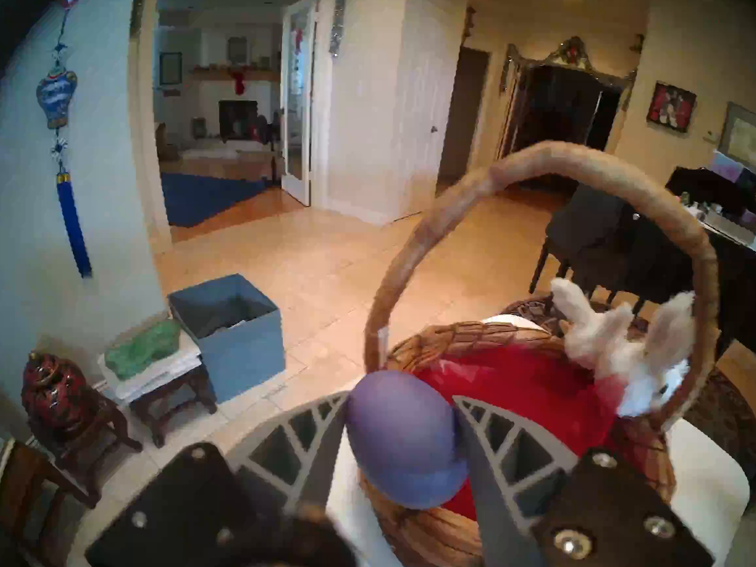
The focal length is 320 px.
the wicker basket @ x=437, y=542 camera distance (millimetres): 145
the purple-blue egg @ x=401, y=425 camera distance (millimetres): 110
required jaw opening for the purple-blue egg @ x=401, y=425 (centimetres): 3.9
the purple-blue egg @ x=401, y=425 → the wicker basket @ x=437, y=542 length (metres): 0.083
